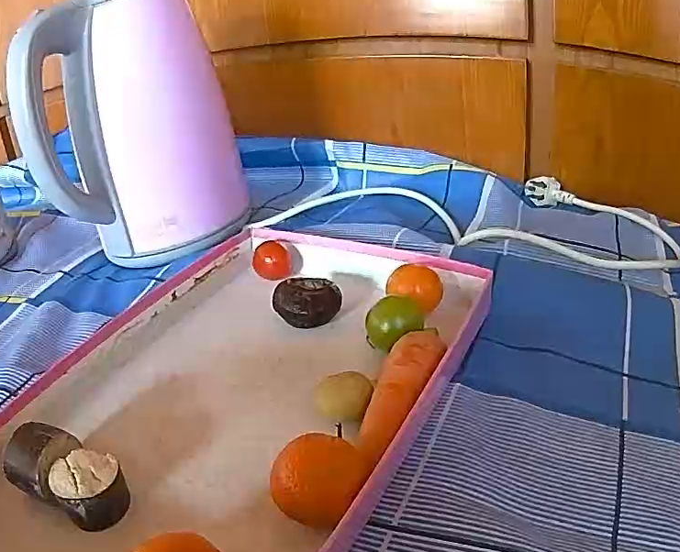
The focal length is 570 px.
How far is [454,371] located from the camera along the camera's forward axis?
30.5 centimetres

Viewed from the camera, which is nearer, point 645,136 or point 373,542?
point 373,542

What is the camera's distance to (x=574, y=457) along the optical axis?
246 millimetres

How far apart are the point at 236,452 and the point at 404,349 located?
0.096 meters

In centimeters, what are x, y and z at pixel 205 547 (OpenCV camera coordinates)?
(-4.8, 9.2, 17.5)

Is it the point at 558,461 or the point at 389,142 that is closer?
the point at 558,461

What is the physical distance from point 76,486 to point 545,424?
227mm

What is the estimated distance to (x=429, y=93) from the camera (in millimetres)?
555

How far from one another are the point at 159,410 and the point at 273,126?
0.424 metres

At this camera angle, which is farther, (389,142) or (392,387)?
(389,142)

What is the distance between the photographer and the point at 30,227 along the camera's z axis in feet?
2.036

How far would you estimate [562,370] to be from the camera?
0.307 meters

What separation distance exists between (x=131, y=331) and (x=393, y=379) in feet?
0.555

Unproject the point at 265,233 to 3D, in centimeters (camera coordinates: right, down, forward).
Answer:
(-5.5, -3.3, 42.4)

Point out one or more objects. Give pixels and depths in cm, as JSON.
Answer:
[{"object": "dark round fruit", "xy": [306, 302], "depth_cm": 34.2}, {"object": "small pale fruit", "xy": [345, 396], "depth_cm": 26.4}, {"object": "small orange fruit", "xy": [415, 287], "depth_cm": 34.5}, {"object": "carrot", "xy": [405, 376], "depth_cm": 26.0}, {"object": "red tomato", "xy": [271, 259], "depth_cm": 40.3}]

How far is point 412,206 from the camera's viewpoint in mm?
529

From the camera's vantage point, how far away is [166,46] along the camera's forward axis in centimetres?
41.3

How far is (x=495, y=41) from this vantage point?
0.512 meters
